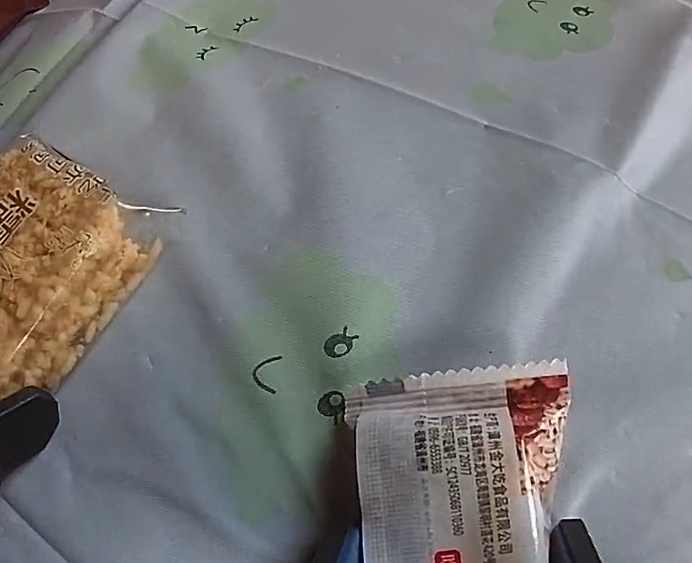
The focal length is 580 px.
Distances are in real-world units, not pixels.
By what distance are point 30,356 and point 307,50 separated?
136mm

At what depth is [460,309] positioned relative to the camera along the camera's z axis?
0.460ft

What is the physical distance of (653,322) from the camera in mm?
132

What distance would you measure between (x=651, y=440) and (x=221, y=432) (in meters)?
0.103

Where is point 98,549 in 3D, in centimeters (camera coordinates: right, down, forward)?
(-6.4, 6.2, 12.2)

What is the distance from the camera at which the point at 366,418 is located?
0.122 metres

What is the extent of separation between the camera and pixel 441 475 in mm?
112

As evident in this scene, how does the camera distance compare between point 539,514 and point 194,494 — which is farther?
point 194,494

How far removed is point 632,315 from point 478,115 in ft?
0.260

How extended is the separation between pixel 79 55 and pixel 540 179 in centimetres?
21.0

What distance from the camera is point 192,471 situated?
129 millimetres

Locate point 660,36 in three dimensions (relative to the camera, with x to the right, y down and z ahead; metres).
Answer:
(0.115, -0.102, 0.187)

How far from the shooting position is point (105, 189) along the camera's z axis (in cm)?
14.6

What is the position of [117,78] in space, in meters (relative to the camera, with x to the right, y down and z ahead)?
(-0.092, -0.082, 0.205)

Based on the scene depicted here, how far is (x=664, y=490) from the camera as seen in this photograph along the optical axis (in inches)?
4.34

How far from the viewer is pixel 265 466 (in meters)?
0.127

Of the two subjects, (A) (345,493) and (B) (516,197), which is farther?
(B) (516,197)

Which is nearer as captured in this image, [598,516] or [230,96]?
[598,516]

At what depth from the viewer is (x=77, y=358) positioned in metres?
0.147

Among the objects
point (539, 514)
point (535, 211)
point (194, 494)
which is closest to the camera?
point (539, 514)

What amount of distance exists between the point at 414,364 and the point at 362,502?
0.036 metres

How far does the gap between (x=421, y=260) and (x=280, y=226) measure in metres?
0.041

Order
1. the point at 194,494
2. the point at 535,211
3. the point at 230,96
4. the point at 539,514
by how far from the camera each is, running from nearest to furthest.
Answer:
the point at 539,514
the point at 194,494
the point at 535,211
the point at 230,96
